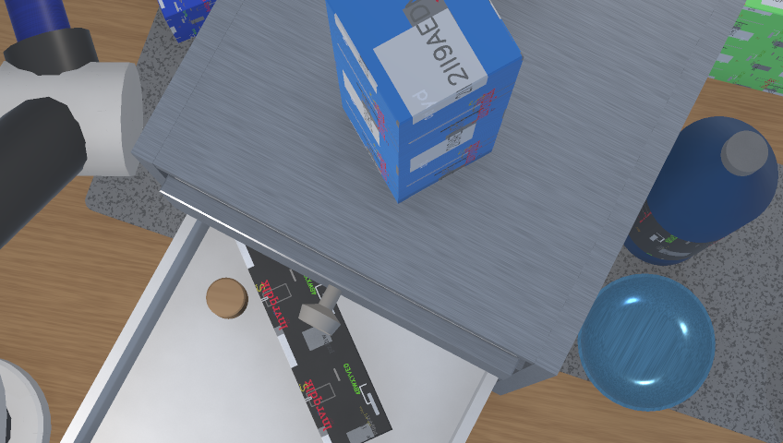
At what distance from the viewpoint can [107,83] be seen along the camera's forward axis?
1.149 meters

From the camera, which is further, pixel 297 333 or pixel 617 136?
pixel 297 333

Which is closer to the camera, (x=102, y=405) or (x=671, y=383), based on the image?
(x=102, y=405)

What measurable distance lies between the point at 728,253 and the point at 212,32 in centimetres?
61.8

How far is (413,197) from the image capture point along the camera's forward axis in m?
0.828

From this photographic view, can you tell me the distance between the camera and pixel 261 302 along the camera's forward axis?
3.238 feet

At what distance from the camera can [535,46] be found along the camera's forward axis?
842 millimetres

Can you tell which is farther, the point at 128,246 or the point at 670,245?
the point at 128,246

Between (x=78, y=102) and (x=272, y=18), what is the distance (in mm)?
353

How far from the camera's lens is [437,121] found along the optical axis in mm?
653

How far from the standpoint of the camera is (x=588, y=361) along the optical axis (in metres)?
1.233

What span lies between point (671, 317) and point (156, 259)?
481mm

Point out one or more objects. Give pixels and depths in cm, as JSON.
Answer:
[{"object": "cylinder", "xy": [227, 298], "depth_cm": 96.6}, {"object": "box", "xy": [423, 83], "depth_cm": 61.8}]

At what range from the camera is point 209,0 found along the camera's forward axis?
122.4 cm

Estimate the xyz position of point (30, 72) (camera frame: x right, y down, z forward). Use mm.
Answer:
(-306, -127, 1156)

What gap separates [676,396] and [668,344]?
5.1 cm

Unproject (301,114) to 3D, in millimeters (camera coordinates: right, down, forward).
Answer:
(-55, -66, 836)

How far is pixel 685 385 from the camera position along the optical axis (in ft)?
4.038
